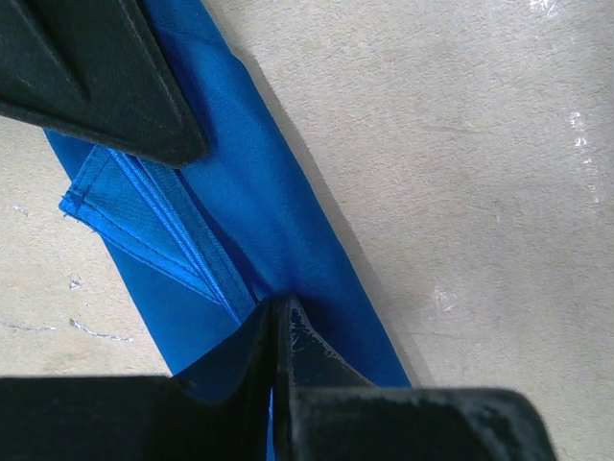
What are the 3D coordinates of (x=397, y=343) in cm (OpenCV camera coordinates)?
(3.4, 4.2, 15.3)

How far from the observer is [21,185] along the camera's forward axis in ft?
0.542

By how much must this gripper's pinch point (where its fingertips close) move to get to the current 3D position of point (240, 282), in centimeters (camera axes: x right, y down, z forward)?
(-1.5, -0.8, 0.1)

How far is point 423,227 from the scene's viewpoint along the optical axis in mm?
138

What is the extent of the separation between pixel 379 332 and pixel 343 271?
0.089 ft

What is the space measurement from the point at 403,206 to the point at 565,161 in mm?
49

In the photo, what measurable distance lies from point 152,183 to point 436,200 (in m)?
0.095

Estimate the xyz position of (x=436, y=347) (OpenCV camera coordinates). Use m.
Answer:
(0.047, 0.043, 0.150)

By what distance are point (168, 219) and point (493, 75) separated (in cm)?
11.3

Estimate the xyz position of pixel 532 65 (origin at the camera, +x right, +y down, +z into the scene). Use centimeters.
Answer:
(6.5, -4.7, 11.8)

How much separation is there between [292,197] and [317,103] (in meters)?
0.031

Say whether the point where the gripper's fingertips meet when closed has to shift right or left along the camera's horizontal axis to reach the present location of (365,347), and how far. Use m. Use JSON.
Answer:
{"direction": "right", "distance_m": 0.030}

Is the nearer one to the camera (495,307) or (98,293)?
(495,307)

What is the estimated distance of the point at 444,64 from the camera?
0.403 ft

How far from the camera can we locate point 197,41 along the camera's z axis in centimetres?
13.0

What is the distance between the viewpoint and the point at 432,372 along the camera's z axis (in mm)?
153

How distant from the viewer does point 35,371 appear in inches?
7.70

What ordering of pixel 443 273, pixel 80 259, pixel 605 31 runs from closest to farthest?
pixel 605 31 < pixel 443 273 < pixel 80 259

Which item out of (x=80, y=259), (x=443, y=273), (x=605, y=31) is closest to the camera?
(x=605, y=31)

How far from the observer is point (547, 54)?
117 millimetres

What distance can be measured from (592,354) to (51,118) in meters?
0.182

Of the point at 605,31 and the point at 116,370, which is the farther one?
the point at 116,370

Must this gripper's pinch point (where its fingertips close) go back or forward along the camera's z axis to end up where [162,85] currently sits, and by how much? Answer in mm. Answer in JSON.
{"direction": "back", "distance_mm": 31}

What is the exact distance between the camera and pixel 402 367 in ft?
0.509

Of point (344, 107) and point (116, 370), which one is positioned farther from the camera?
point (116, 370)

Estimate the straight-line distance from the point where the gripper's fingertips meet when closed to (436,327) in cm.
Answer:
5.7

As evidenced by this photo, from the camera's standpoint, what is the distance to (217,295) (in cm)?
15.1
